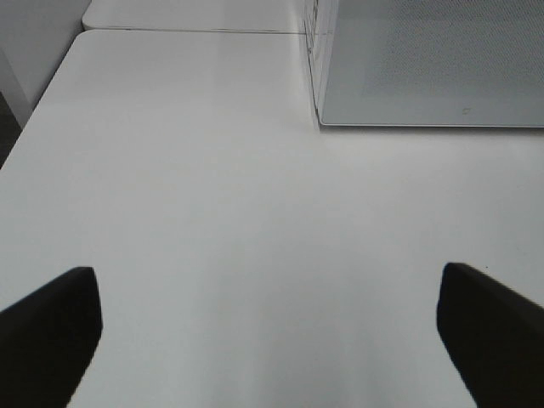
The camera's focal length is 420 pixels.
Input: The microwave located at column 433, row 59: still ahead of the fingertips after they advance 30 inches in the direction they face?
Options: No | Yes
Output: No
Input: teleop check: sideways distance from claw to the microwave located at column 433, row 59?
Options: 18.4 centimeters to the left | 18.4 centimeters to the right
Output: 18.4 centimeters to the right
